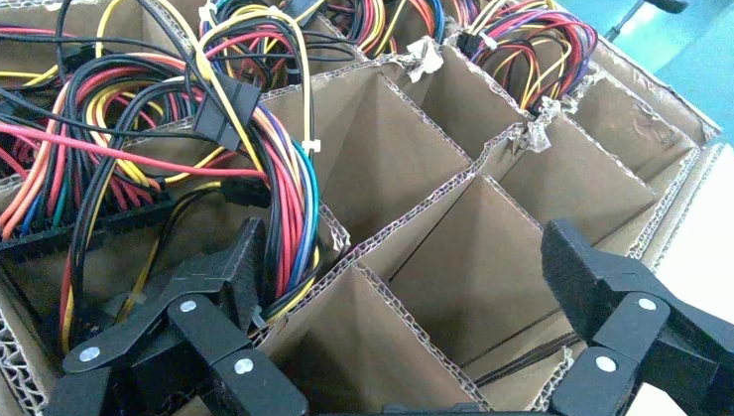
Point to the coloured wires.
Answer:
(154, 144)

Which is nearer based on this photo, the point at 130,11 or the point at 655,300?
the point at 655,300

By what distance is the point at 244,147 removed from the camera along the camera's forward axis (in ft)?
0.496

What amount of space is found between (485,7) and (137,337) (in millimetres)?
299

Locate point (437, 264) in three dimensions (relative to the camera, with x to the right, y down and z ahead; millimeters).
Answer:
(43, 34, 260)

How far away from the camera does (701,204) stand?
0.795 feet

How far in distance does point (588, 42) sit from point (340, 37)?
0.571 ft

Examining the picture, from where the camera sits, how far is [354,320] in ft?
0.546

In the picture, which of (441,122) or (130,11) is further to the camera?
(441,122)

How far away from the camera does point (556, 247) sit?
5.58 inches

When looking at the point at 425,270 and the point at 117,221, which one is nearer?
the point at 117,221

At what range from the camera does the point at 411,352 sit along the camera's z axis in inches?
5.92

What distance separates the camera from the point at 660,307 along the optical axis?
100 mm

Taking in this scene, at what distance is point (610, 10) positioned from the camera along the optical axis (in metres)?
2.743

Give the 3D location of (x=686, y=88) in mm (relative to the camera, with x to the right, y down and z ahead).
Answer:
(2010, -748, 2637)

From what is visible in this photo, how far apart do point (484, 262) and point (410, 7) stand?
175 mm

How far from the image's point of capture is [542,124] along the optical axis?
0.816ft

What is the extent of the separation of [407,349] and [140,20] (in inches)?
7.57
